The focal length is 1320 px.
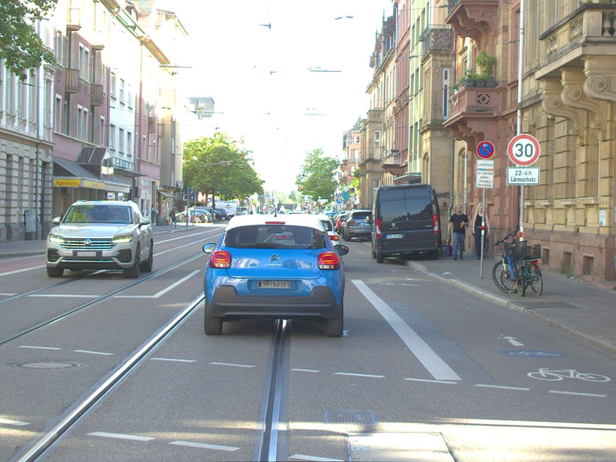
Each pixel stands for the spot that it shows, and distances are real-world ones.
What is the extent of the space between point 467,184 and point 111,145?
2336cm

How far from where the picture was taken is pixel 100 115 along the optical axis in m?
71.8

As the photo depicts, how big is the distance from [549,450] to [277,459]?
1.87 meters

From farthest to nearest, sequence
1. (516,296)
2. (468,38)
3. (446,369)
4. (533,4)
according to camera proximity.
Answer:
(468,38) > (533,4) > (516,296) > (446,369)

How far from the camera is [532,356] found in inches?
573

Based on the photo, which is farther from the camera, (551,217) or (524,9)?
(524,9)

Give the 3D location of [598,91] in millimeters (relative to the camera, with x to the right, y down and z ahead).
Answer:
(5517, -2623, 25037)

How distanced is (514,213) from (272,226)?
87.5 feet

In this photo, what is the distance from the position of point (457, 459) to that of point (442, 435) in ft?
2.83

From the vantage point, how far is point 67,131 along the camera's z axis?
62.0 meters

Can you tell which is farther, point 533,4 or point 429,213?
point 429,213

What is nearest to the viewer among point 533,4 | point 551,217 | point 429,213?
point 551,217

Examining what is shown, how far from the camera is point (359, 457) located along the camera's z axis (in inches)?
331

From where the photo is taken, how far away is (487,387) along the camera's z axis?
1179 centimetres

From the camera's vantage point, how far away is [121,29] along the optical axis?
79158mm

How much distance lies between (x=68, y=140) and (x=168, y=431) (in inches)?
2164

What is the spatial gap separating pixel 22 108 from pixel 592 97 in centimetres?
3104

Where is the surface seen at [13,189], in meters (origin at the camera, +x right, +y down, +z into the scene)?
(-11.39, -1.59, 50.97)

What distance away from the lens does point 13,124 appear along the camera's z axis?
4924cm

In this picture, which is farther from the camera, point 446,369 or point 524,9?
point 524,9

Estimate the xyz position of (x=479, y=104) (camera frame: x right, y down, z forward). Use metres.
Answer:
(5.47, -4.02, 42.02)

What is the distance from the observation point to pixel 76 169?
2403 inches

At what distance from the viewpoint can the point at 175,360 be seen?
13299 millimetres
